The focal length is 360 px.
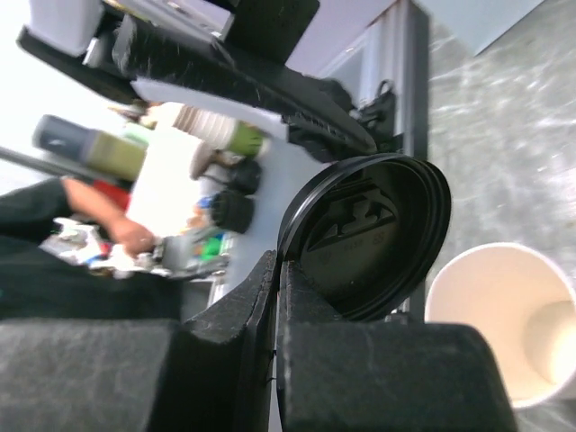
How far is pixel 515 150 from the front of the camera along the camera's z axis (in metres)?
0.336

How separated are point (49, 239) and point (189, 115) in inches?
24.47

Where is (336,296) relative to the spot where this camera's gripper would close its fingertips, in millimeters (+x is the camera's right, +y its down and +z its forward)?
(25, 22, 23)

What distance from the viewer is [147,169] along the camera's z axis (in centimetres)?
230.9

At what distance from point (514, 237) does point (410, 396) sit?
33.6cm

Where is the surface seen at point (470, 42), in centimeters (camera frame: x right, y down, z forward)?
(20.4, -19.9, 40.6)

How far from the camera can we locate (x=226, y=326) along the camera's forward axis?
0.073 m

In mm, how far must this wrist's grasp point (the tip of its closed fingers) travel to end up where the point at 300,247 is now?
9

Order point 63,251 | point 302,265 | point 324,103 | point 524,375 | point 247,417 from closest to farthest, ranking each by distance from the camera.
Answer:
point 247,417 → point 302,265 → point 324,103 → point 524,375 → point 63,251

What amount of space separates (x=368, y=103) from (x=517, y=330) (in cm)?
39.6

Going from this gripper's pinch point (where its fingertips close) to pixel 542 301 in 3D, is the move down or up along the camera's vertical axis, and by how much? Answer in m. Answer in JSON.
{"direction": "down", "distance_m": 0.049}

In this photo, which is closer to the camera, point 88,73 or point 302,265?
point 302,265

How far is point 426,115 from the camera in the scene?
0.455 m

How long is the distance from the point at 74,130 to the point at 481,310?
8.155 ft

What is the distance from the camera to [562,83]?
320 mm

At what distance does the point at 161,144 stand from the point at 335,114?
2456mm

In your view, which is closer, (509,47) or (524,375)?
(524,375)

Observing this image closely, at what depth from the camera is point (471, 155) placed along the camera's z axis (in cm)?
37.6

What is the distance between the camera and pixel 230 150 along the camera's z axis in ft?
2.784

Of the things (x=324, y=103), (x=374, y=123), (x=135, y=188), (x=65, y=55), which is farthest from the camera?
(x=135, y=188)

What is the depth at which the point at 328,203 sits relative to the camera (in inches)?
6.05

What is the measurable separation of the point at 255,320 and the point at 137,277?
1.081 metres

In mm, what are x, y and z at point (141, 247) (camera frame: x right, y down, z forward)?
(-458, 98, 1055)

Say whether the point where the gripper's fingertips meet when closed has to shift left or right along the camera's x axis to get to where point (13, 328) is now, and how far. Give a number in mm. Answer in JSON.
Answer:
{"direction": "left", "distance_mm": 22}

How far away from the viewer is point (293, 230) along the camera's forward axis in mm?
137

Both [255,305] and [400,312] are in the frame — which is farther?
[400,312]

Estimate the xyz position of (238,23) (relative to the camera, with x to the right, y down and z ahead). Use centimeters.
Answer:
(-2.7, -9.1, 16.8)
